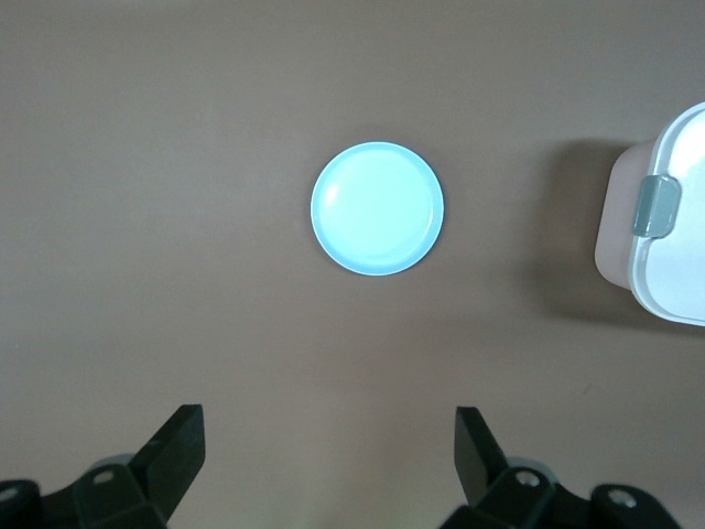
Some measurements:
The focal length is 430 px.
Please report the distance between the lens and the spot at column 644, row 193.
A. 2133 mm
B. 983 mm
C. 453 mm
C. 453 mm
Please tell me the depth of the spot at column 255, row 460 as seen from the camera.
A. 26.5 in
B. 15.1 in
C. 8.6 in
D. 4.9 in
A. 26.5 in
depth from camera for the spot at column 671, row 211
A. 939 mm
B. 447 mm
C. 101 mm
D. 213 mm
B. 447 mm
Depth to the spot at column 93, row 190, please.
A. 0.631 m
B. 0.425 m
A. 0.631 m
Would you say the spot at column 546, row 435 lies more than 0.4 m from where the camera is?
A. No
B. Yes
B. Yes
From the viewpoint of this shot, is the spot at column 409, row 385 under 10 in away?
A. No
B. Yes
A. No
